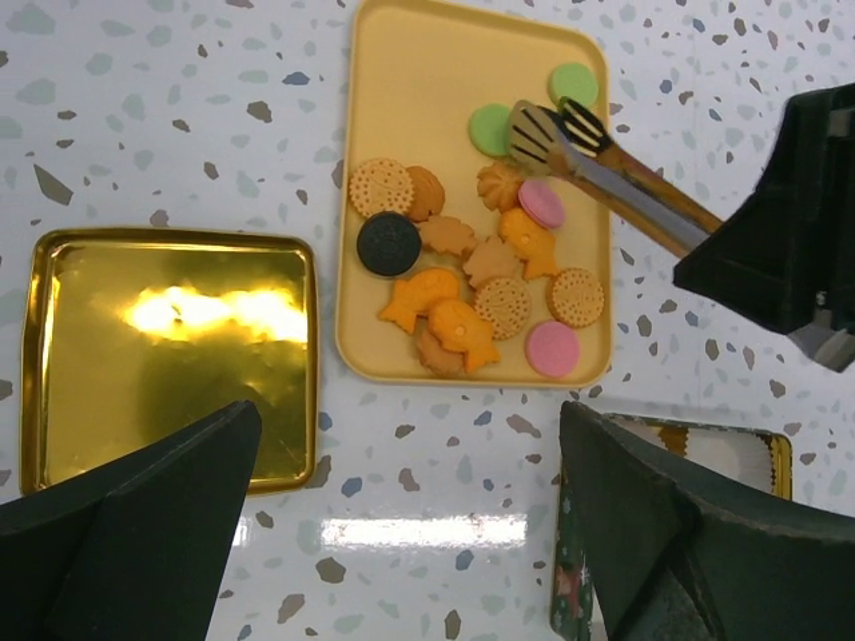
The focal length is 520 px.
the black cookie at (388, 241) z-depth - 14.6 in.
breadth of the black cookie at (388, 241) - 1.7 in.
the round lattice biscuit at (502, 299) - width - 1.5 in.
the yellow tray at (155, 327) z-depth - 13.7 in.
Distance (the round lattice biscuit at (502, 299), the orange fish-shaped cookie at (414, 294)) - 2.6 in.
